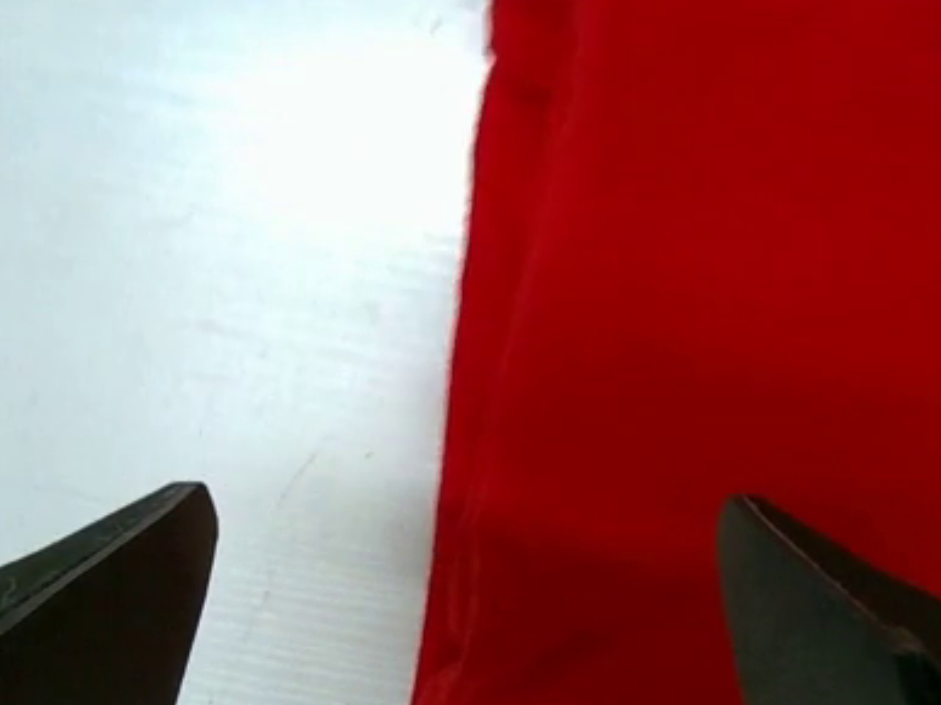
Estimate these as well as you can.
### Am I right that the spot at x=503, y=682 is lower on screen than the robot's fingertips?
yes

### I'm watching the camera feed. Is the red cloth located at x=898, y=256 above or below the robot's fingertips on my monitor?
above

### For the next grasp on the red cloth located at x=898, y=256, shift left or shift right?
right

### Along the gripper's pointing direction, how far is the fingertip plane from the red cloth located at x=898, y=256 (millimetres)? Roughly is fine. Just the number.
84

